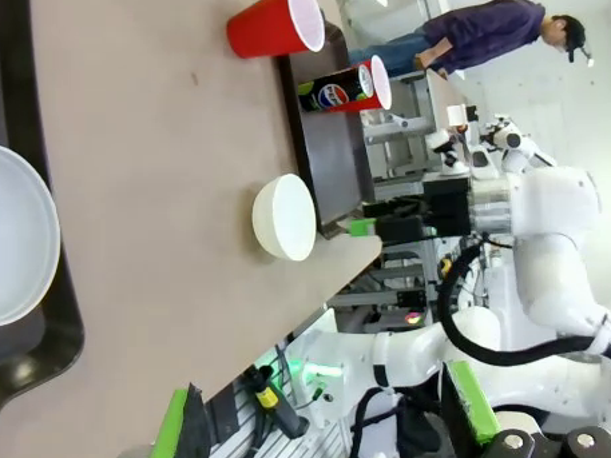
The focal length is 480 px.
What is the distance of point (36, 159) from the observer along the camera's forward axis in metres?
0.323

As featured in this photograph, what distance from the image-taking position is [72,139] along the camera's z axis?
39.7 centimetres

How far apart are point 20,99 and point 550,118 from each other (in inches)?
169.12

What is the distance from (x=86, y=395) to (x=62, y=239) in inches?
5.54

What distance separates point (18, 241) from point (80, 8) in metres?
0.244

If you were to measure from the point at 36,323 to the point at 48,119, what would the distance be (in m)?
0.169

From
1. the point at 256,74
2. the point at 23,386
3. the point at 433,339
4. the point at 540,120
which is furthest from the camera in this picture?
the point at 540,120

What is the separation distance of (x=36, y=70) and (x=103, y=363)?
0.867ft

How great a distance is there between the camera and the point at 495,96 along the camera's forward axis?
3892 mm

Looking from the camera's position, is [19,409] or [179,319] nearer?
[19,409]

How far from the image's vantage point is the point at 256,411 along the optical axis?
0.803 metres

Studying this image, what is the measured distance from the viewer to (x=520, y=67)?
3748mm

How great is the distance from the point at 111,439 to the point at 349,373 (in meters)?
0.607

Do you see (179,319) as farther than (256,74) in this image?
No

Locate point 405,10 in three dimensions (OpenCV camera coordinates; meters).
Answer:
(0.753, -1.608, 3.280)

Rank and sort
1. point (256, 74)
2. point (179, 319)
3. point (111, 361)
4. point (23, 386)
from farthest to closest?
1. point (256, 74)
2. point (179, 319)
3. point (111, 361)
4. point (23, 386)

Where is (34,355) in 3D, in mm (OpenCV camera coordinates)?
(-213, 103, 334)

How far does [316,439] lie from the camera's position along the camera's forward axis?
1009 millimetres

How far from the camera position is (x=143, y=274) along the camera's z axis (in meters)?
0.459

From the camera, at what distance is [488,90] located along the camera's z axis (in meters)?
3.896

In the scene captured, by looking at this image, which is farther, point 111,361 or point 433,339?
point 433,339

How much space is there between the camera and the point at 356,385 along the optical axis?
95.8cm

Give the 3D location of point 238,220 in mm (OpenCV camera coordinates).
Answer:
(-86, -10, 620)
